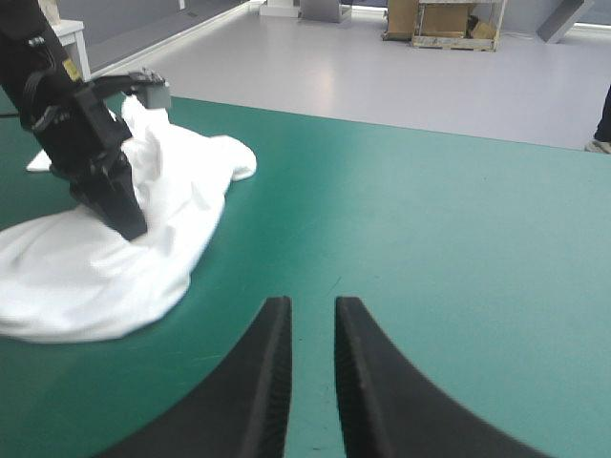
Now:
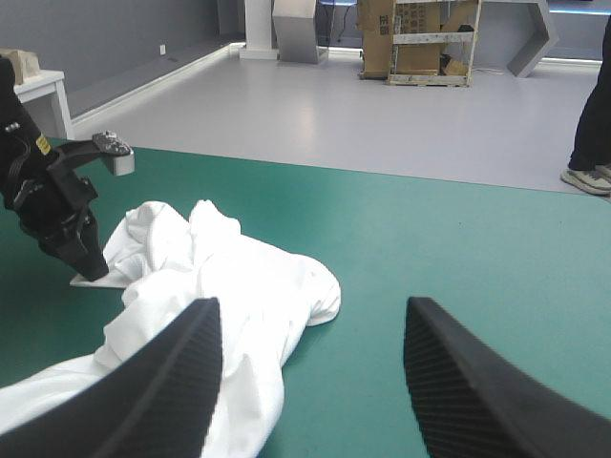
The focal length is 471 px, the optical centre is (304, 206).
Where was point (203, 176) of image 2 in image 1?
[219, 123]
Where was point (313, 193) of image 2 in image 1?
[330, 142]
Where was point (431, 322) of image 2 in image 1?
on the gripper
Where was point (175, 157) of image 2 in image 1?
[191, 104]
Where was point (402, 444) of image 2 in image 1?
hidden
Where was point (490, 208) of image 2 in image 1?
[510, 163]
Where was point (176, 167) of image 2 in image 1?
[192, 113]
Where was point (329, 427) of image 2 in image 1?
hidden
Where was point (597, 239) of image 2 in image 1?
out of view
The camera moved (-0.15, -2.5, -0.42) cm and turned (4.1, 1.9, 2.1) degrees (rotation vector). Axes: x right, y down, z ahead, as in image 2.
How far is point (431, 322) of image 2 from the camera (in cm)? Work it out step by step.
In image 1: it moves with the camera, so can't triangulate
Depth: about 10.1 cm
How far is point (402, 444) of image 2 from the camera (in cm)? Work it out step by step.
In image 1: hidden, so can't triangulate
Depth: about 35.1 cm
